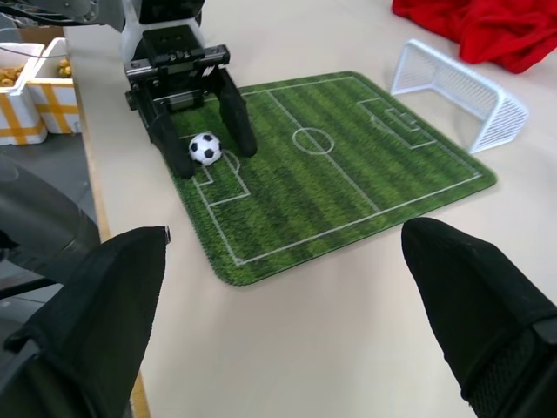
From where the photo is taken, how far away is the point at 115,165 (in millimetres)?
246

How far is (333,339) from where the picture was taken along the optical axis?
0.171 meters

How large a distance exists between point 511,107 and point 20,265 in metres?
0.557

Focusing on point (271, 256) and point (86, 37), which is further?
point (86, 37)

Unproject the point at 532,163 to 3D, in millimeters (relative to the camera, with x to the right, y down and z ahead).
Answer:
(223, -38, 293)

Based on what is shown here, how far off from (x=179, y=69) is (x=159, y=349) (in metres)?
0.189

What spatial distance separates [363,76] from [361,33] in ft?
0.452

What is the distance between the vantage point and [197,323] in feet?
0.562

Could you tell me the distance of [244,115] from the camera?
257 mm

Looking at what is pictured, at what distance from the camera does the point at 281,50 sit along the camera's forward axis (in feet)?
1.347

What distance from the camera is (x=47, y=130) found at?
54.88 inches

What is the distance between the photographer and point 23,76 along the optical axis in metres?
1.277

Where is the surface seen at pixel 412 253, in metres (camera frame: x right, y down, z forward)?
(0.038, 0.013, 0.093)

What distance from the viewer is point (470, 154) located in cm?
29.6

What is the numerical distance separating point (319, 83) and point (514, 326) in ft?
1.105

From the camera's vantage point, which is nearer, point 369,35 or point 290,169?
point 290,169

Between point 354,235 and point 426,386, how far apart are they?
91 millimetres

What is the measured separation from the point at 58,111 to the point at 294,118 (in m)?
1.367

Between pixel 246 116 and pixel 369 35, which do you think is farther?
pixel 369 35

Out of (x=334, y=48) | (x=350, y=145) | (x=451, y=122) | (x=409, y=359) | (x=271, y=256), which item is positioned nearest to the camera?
(x=409, y=359)

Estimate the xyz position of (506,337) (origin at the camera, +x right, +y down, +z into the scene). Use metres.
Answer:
(0.043, 0.024, 0.062)

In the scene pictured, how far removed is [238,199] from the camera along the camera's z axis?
0.232m

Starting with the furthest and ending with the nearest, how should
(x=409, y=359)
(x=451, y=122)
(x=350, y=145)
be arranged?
(x=451, y=122) > (x=350, y=145) > (x=409, y=359)
